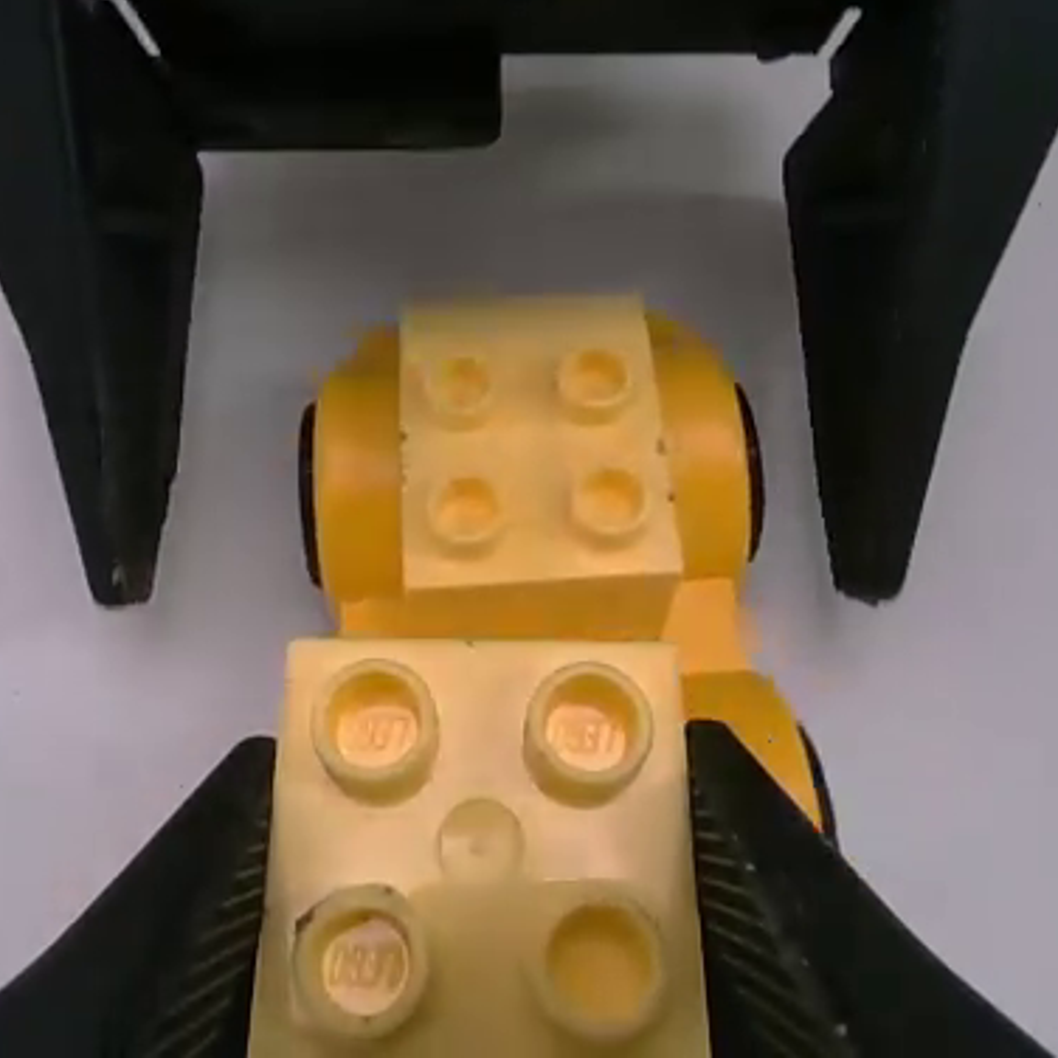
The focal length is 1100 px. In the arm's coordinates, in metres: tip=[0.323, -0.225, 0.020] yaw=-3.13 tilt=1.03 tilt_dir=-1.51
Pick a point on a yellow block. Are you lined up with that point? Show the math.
Yellow block: pixel (541, 443)
Spot straight below the gripper: (482, 792)
Gap right in the picture ≈ 0.006 m
Gap up in the picture ≈ 0.043 m
Picture right, in the arm's axes = (cos(yaw), sin(yaw)) = (cos(-3.13), sin(-3.13)) = (-1.000, -0.012)
Picture up, in the arm's axes = (-sin(yaw), cos(yaw)) = (0.012, -1.000)
Move = gap right · picture right + gap up · picture up = 0.006 · (-1.000, -0.012) + 0.043 · (0.012, -1.000) = (-0.005, -0.043) m
Goal = tip + move = (0.323, -0.225) + (-0.005, -0.043) = (0.318, -0.268) m
Distance to move = √((-0.005)² + (-0.043)²) = 0.043 m
Lined up (within 0.02 m)? 0.043 ≥ 0.02, so no
